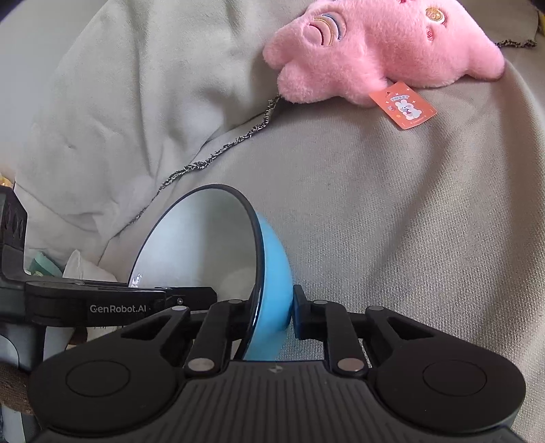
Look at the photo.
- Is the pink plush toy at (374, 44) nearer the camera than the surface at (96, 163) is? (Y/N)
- Y.
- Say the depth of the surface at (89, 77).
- Somewhere near 22.7cm.
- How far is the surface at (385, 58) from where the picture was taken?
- It's roughly 17.2cm from the lens.
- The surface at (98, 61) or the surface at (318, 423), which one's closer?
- The surface at (318, 423).
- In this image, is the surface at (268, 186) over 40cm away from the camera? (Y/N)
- N.
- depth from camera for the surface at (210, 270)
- Close to 17.1cm.
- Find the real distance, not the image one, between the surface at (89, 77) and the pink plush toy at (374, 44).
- Just about 35.0cm.
